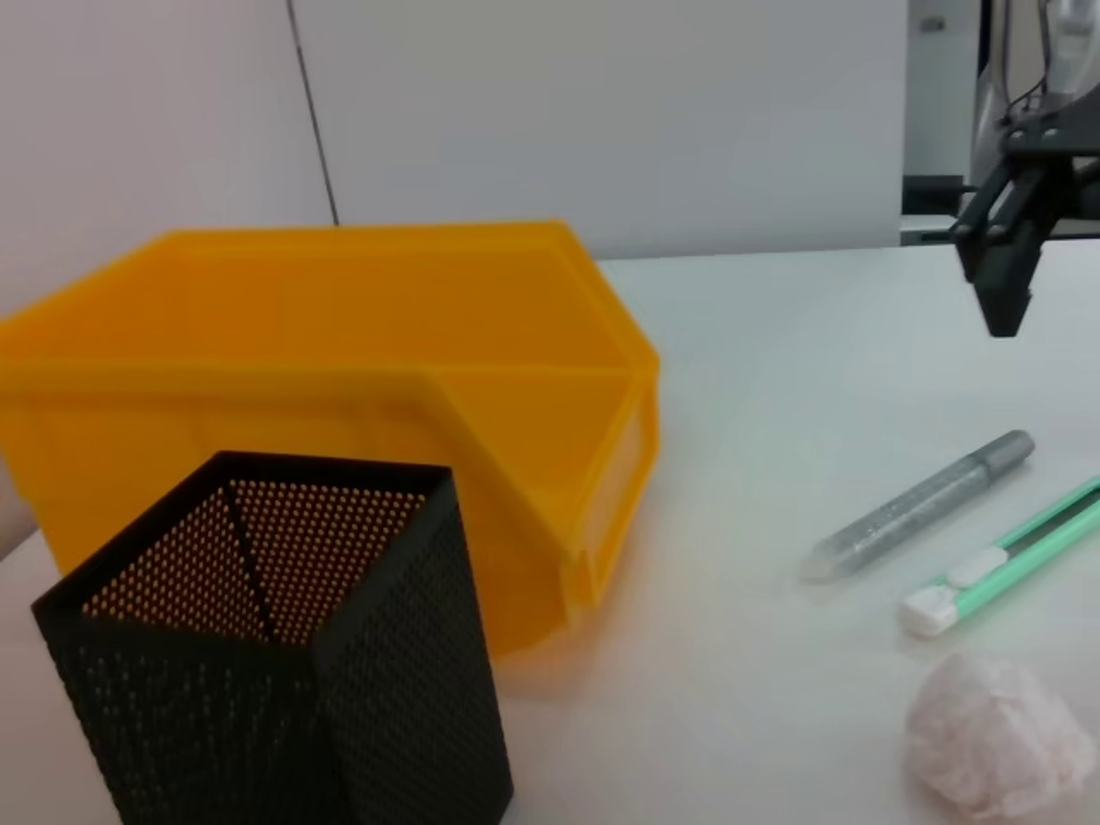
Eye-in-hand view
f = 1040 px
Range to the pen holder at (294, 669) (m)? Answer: Its depth is about 0.207 meters.
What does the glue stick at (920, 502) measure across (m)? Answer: Looks like 0.016 meters.
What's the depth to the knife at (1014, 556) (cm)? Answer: 36.7 centimeters or so.
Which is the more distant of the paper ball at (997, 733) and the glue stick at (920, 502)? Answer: The glue stick is the farther one.
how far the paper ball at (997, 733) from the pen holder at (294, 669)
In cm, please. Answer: About 17.9 centimeters, straight-line.
